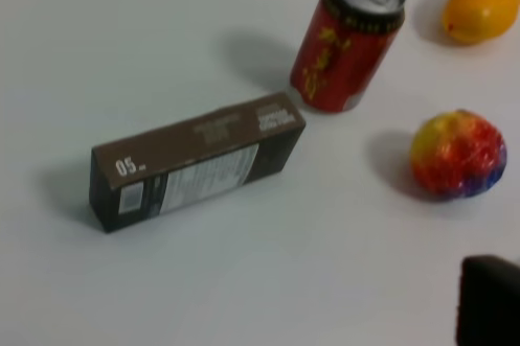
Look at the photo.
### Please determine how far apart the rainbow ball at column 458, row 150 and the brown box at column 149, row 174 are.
0.228 m

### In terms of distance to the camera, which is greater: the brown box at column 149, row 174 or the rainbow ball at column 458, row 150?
the rainbow ball

